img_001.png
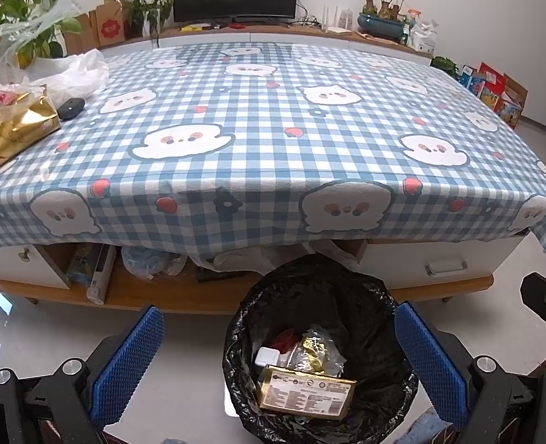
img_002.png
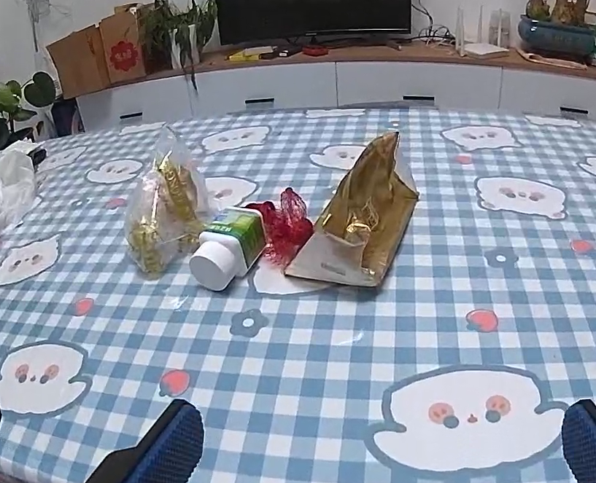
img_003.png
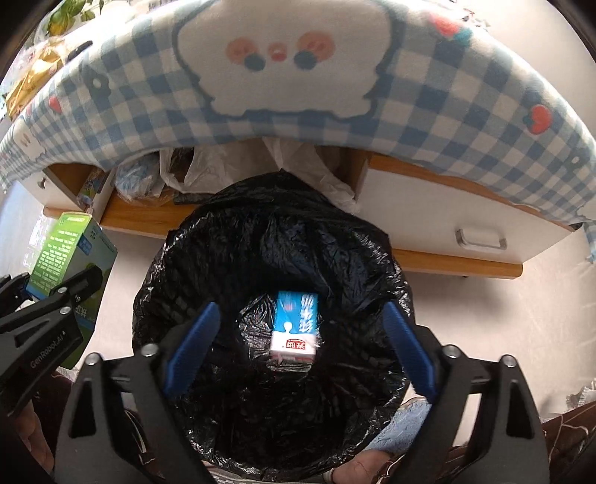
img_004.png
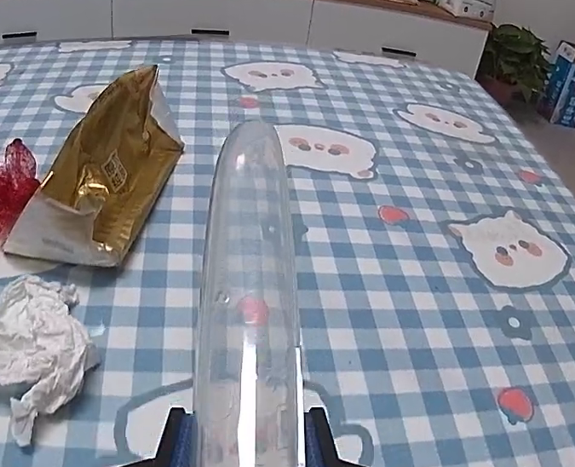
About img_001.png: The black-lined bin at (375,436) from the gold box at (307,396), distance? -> 6.0 inches
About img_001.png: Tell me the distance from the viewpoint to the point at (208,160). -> 11.8 inches
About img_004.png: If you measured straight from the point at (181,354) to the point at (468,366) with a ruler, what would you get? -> 6.4 inches
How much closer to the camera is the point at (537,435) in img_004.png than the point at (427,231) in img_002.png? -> 5.9 inches
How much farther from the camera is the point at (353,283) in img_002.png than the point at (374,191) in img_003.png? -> 4.8 inches
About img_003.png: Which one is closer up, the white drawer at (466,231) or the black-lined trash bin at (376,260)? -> the black-lined trash bin
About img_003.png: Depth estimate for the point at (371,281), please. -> 9.1 inches
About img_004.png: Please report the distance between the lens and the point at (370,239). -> 14.1 inches
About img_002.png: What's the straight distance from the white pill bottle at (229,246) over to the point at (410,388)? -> 7.0 inches
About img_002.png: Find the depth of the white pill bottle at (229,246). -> 14.1 inches
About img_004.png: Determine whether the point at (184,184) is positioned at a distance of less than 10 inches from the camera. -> no
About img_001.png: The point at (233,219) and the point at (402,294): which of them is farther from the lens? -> the point at (402,294)
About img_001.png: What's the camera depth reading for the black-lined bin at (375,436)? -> 10.7 inches
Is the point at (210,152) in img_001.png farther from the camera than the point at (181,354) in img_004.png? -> yes
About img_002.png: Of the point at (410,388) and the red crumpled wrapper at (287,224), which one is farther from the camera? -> the red crumpled wrapper at (287,224)
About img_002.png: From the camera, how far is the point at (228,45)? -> 66.8 inches
